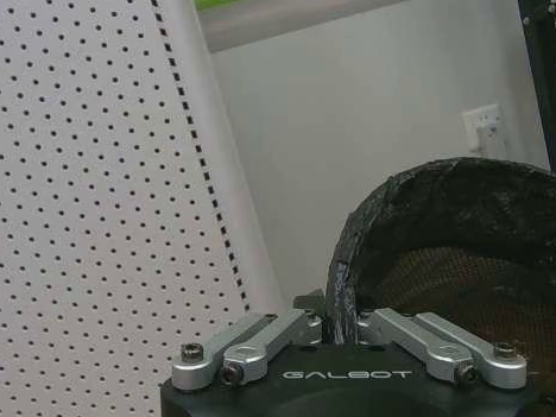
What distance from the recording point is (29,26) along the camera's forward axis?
42.3 centimetres

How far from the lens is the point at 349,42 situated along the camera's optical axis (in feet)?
3.08

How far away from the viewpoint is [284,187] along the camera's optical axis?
983 millimetres

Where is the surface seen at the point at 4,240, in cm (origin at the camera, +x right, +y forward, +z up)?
(-25.4, 44.9, -3.0)

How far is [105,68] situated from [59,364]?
0.29 metres

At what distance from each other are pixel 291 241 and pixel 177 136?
0.59 m

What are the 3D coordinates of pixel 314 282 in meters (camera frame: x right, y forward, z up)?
(0.079, 1.013, -0.159)

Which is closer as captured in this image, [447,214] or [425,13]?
[447,214]

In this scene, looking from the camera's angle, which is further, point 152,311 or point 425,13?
point 425,13

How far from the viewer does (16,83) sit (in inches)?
16.90

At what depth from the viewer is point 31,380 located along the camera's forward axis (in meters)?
0.47

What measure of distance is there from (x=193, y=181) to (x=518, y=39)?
33.01 inches

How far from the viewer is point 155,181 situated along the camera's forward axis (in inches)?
17.63

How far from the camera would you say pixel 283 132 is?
38.01 inches

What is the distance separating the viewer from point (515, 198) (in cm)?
27.6

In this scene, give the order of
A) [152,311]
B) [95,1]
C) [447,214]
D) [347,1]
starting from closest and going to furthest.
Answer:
[447,214], [95,1], [152,311], [347,1]

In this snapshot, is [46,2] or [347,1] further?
[347,1]

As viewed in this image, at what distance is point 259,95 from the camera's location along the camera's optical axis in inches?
37.49

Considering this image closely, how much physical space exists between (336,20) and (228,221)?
63.1 cm

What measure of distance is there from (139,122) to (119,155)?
35 mm

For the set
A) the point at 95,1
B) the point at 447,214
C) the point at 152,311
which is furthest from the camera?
the point at 152,311

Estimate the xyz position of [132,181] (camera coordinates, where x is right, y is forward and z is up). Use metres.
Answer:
(-0.136, 0.447, 0.026)

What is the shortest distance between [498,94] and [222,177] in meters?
0.75
